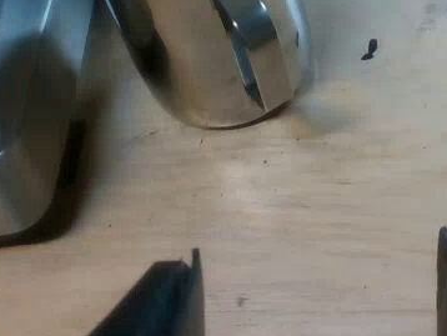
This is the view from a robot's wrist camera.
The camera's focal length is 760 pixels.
**How far does the camera sit from the jug at (204,2)?**
The depth is 27.4 cm.

**How far does the spot at pixel (40,174) sit from the jug at (204,2)?**
Best guess: 9.9 cm.

**I need to know: is the spot at pixel (60,289) over 80 cm from the camera?**
No

**Estimate the true distance between the spot at pixel (250,20) and the spot at pixel (219,291).**
approx 10.5 cm

**What's the z-distance of the spot at pixel (60,18) from the camera?**
Somewhere near 34.1 cm.

**From where the camera stands, is the spot at pixel (250,20) or the spot at pixel (40,174) closer?**
The spot at pixel (250,20), I think.

**Estimate the distance that separates the spot at pixel (342,290) and the spot at pixel (34,27).**
My estimate is 16.8 cm.

